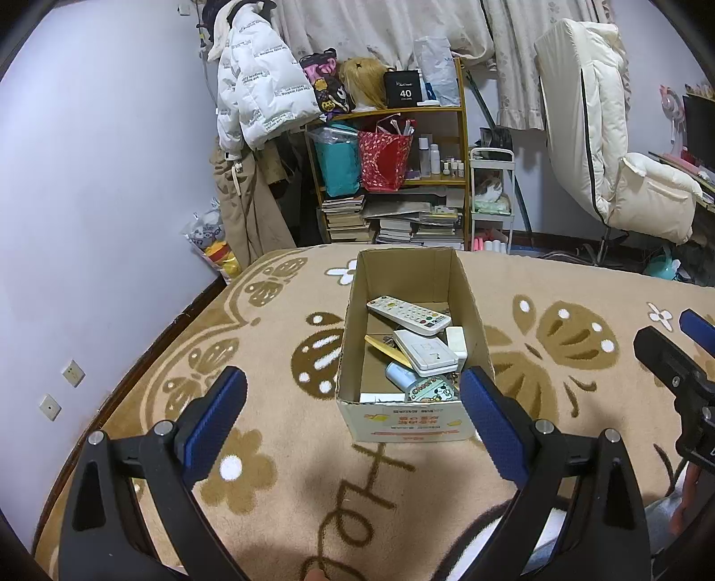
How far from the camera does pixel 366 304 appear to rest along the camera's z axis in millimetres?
433

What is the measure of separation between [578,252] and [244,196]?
1.768m

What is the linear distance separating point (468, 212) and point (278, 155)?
89.6cm

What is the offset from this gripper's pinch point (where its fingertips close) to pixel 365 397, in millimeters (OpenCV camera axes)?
(14, 91, 182)

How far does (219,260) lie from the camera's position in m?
1.230

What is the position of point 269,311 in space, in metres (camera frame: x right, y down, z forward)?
(-0.162, 0.037, 0.515)

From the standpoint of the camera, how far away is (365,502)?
23.0cm

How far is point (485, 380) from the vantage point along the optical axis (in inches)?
3.78

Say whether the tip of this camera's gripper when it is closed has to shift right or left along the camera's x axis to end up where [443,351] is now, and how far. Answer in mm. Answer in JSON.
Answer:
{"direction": "right", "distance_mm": 106}

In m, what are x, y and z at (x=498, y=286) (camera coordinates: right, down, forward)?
(0.275, -0.011, 0.473)

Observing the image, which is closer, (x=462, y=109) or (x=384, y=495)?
(x=384, y=495)

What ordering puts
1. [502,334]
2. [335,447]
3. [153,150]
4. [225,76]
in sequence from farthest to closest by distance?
1. [153,150]
2. [225,76]
3. [502,334]
4. [335,447]

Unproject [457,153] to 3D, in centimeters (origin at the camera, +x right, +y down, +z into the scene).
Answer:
(49.5, -65.6, 113.1)

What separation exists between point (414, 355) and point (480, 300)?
0.219 meters

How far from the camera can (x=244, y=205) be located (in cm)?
114.6

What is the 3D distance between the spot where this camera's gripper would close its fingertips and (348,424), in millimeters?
165

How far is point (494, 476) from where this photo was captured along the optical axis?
224mm

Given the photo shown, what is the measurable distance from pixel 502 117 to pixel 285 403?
135.2cm

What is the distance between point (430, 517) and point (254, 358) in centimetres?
34.1

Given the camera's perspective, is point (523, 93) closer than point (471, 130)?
Yes

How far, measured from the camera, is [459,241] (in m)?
1.219

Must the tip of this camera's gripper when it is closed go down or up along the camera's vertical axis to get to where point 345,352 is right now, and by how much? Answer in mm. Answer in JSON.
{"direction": "down", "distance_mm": 28}

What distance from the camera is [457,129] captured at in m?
1.070

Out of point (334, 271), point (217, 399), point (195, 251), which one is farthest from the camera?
point (195, 251)

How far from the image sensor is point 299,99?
2.494 ft

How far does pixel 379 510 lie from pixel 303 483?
90 mm

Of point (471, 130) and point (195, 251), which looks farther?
point (195, 251)
